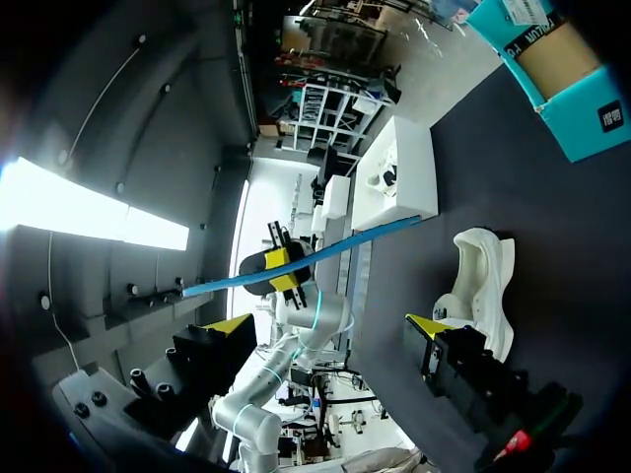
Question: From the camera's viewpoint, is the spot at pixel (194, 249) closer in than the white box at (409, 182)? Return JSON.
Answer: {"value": false}

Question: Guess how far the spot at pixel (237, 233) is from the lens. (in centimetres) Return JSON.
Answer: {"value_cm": 457.8}

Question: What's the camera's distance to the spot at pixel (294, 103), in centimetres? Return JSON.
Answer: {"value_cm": 304.2}

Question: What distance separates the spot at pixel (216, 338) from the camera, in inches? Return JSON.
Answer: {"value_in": 2.8}

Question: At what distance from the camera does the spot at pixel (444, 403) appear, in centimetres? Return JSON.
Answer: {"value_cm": 32.5}

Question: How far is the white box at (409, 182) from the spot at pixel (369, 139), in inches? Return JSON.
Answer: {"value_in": 146.2}

